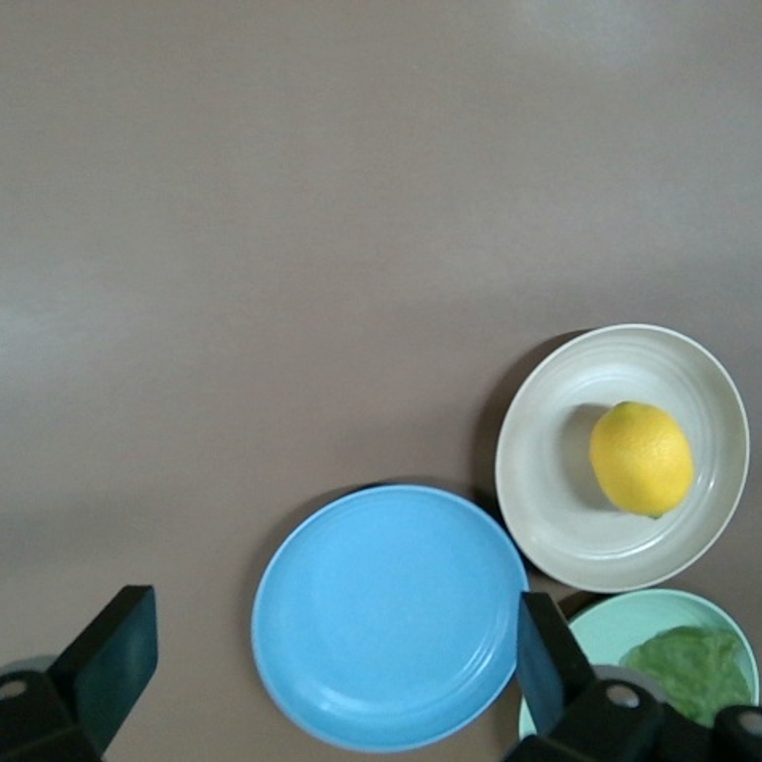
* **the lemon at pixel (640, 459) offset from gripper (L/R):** Right 0.182 m.
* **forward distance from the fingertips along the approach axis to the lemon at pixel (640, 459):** 0.236 m.
